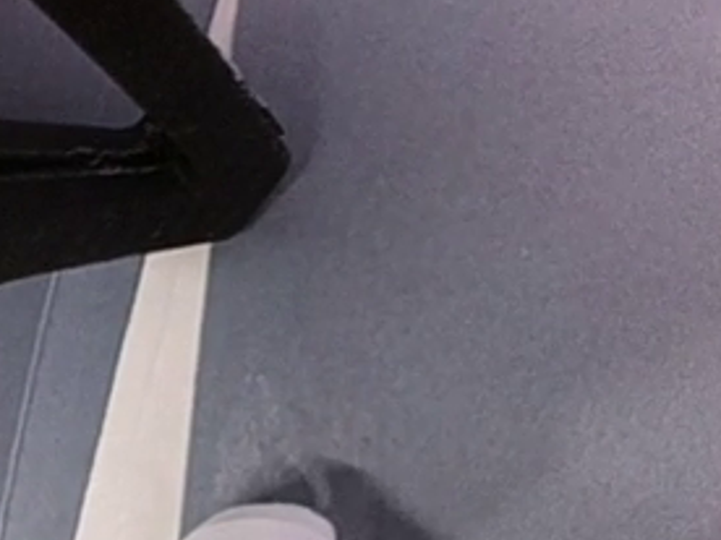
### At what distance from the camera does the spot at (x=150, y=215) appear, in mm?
about 104 millimeters

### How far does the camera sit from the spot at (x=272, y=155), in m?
about 0.112 meters

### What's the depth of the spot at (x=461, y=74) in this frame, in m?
about 0.125 meters

